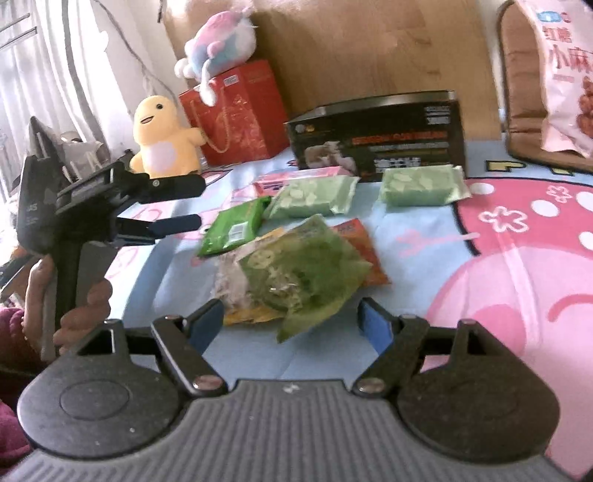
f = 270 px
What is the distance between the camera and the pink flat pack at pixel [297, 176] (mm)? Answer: About 309 mm.
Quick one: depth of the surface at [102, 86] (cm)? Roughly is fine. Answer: About 70 cm.
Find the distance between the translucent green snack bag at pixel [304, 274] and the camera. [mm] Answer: About 145 mm.
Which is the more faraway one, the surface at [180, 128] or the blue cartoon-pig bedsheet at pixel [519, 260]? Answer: The surface at [180, 128].
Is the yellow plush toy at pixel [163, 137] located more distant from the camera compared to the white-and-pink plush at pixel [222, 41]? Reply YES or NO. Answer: YES.
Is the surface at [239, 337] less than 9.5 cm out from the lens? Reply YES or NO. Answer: NO.
